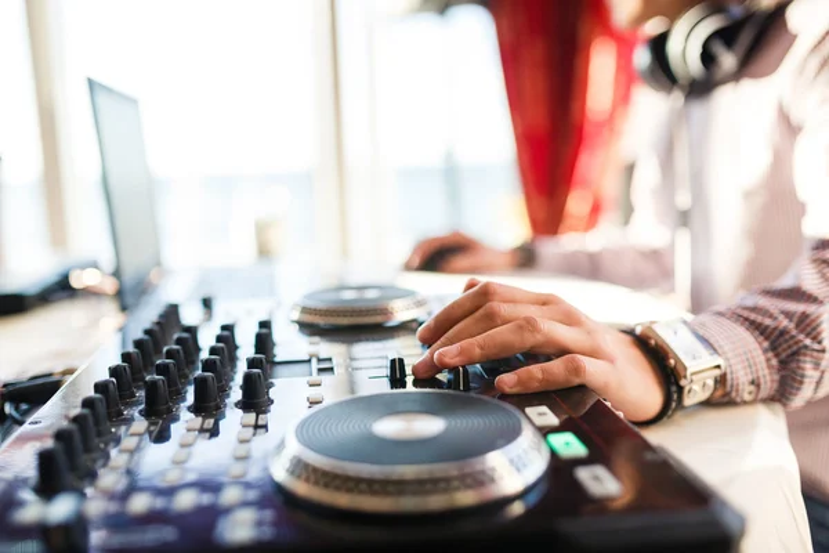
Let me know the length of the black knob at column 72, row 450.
Approx. 2.7 cm
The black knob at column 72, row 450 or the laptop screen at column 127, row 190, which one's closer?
The black knob
